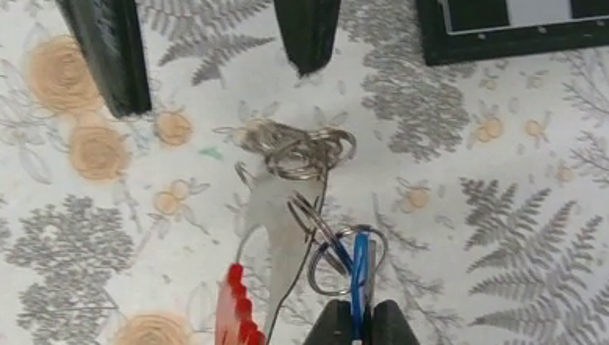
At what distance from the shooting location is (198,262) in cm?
35.9

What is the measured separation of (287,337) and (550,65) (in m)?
0.216

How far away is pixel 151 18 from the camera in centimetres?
36.3

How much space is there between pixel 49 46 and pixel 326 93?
0.141m

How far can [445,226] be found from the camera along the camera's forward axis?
1.231 feet

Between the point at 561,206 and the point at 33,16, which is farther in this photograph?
the point at 561,206

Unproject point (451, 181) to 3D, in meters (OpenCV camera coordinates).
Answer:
(0.083, 0.005, 0.377)

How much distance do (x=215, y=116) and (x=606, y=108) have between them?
22.6 centimetres

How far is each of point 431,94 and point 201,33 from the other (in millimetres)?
128

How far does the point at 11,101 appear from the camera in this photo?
0.354 metres

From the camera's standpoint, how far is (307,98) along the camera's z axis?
0.370 meters

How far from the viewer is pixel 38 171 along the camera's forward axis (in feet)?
1.158

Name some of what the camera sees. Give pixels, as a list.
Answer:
- keys (359, 265)

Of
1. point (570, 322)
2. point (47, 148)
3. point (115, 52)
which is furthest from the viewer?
point (570, 322)

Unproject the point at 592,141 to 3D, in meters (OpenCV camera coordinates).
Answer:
(0.170, -0.018, 0.388)

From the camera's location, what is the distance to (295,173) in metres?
0.366

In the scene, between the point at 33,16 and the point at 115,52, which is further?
the point at 33,16

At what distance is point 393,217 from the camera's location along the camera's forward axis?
14.66 inches
